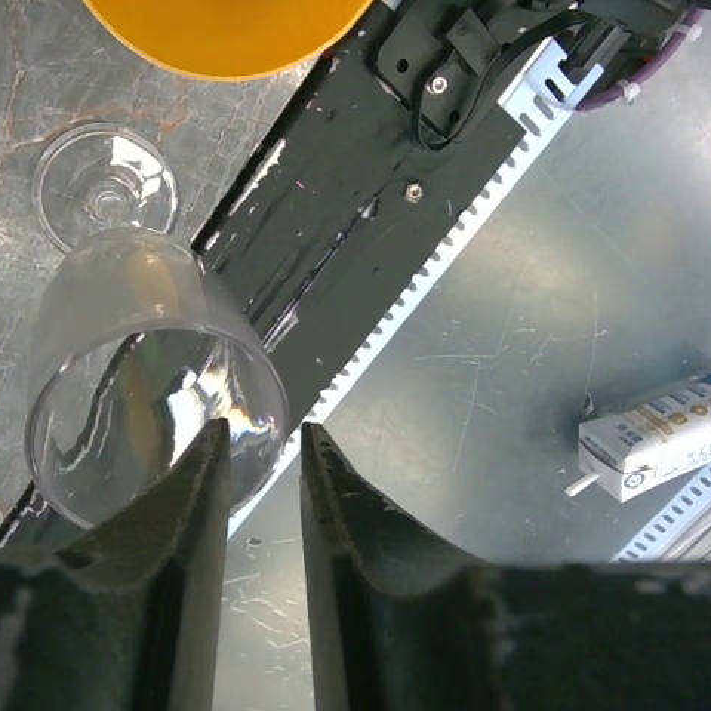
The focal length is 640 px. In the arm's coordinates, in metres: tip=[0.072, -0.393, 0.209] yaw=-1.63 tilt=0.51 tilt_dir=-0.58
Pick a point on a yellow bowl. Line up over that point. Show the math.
Yellow bowl: at (227, 40)
Spot straight below the gripper: (163, 230)
Gap right in the image ≈ 0.003 m
Gap up in the image ≈ 0.083 m
Image right, in the arm's axes = (cos(yaw), sin(yaw)) = (cos(-1.63), sin(-1.63)) = (-0.059, -0.998)
Image up, in the arm's axes = (-sin(yaw), cos(yaw)) = (0.998, -0.059)
Move = gap right × image right + gap up × image up = 0.003 × (-0.059, -0.998) + 0.083 × (0.998, -0.059) = (0.083, -0.008) m
Goal = tip + move = (0.072, -0.393) + (0.083, -0.008) = (0.155, -0.401) m
Length of the move = √(0.083² + (-0.008)²) = 0.083 m
Lined up before moving (within 0.02 m)? 0.083 ≥ 0.02, so no
